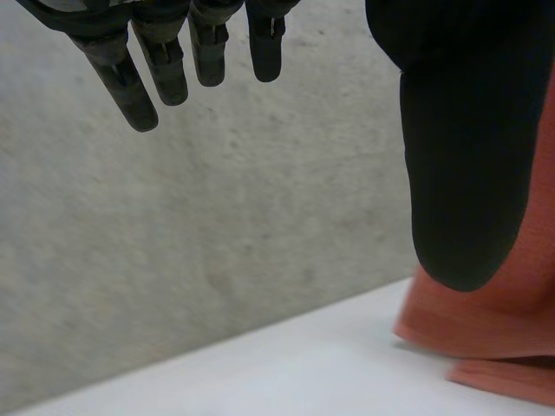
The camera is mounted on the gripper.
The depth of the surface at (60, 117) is 54.3 cm.
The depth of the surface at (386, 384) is 36.4 cm.
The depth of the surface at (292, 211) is 69.4 cm.
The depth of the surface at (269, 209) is 67.3 cm.
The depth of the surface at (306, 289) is 68.7 cm.
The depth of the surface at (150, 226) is 58.1 cm.
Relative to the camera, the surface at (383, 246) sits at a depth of 77.8 cm.
